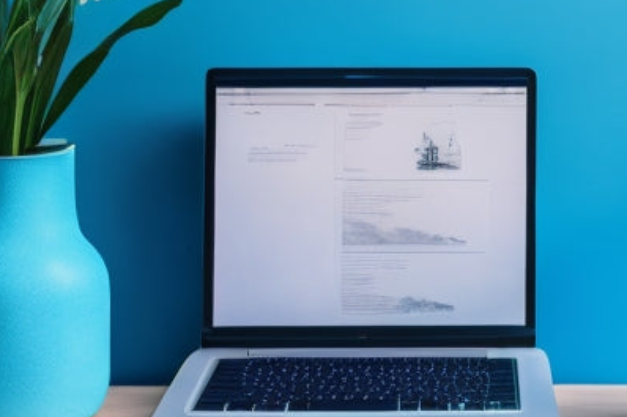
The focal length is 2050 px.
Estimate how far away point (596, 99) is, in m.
1.765
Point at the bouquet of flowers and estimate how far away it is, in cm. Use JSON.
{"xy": [16, 27], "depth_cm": 158.0}
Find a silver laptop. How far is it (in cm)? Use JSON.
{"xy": [361, 301], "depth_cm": 172.1}
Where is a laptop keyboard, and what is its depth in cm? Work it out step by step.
Pixel: (363, 384)
Opposite edges: (205, 387), (517, 381)
Size in the image = √((517 − 205)² + (387 − 381)²) = 312 px
True size ≈ 25.0 cm
Depth = focal length × true size ÷ size in the image = 2050 × 25.0 ÷ 312 = 164.3 cm
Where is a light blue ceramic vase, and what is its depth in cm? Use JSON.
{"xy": [7, 304], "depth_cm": 157.0}
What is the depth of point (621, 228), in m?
1.786
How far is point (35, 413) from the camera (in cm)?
159.0
